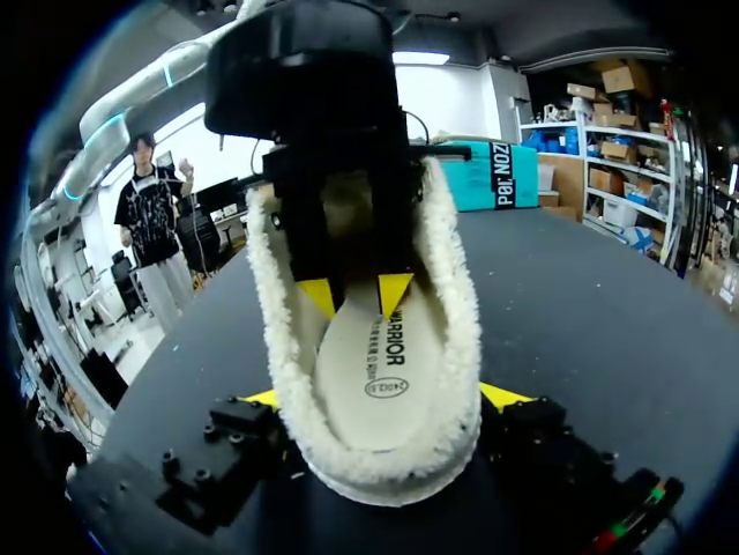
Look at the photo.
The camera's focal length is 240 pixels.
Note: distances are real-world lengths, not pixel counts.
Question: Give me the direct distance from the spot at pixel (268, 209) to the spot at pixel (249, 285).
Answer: Best guess: 19.5 cm.

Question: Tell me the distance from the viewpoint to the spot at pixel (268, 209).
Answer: 11.3 cm, roughly.

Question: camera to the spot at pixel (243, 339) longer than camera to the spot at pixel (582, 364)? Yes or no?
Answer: Yes.

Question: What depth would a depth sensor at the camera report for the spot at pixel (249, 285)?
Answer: Somewhere near 27.2 cm.

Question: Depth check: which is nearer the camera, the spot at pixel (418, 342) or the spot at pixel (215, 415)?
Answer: It looks like the spot at pixel (215, 415) is nearer.

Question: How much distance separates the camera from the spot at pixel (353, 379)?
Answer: Depth: 9.2 cm.

